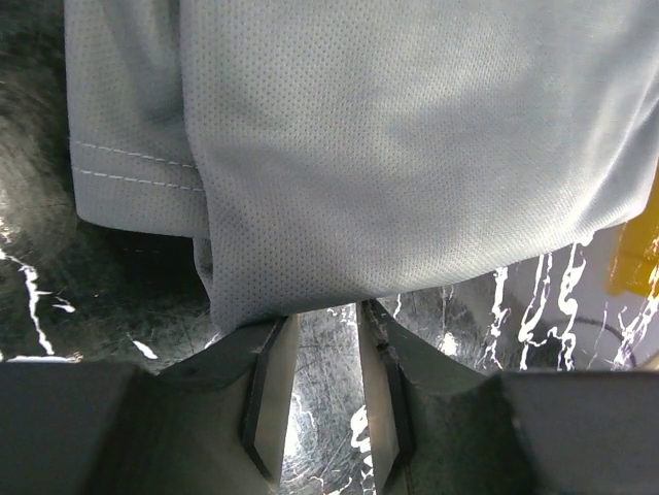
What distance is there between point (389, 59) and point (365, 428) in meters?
0.176

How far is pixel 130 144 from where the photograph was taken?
0.101 meters

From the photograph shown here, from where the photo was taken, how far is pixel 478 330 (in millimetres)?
231

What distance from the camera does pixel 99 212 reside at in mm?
103

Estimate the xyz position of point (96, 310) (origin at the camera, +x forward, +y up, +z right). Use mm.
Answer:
(117, -18, -69)

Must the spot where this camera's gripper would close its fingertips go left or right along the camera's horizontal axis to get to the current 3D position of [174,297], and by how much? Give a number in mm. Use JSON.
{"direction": "left", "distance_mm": 48}

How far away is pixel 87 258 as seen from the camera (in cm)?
11.1

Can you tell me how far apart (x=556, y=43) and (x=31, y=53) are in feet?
0.553

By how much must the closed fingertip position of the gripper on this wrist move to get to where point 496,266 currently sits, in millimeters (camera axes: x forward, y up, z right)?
(8, 13, 67)

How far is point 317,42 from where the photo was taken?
106 millimetres

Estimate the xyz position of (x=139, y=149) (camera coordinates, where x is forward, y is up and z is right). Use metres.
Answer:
(0.102, 0.026, -0.049)

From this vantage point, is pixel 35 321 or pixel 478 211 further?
pixel 478 211

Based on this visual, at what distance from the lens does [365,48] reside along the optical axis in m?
0.113

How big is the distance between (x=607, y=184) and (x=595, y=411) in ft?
0.626

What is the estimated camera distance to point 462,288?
0.680 feet

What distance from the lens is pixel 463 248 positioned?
0.467ft

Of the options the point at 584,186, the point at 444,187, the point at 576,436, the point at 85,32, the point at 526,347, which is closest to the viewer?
the point at 576,436

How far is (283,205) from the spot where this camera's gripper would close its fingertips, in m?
0.051

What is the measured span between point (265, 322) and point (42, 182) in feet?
0.217

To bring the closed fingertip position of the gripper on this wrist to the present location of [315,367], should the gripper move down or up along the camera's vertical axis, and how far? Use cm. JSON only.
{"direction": "down", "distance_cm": 3.1}

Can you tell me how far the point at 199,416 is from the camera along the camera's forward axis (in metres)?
0.048

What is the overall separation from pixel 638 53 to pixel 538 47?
0.209ft

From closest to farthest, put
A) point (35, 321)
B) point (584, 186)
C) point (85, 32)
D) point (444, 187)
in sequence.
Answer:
point (85, 32)
point (35, 321)
point (444, 187)
point (584, 186)

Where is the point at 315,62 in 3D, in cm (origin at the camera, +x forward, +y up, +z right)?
(10.8, 5.1, -0.4)

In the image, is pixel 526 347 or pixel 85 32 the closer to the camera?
pixel 85 32

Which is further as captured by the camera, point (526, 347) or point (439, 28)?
point (526, 347)

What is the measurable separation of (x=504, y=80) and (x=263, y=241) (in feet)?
0.351
